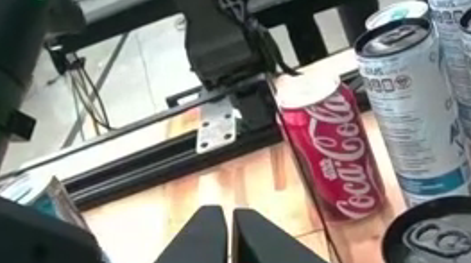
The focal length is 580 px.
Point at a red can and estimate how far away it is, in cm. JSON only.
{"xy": [319, 113], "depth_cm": 45.0}
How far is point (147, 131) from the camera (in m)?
0.852
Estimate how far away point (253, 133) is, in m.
0.687
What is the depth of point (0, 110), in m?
0.228
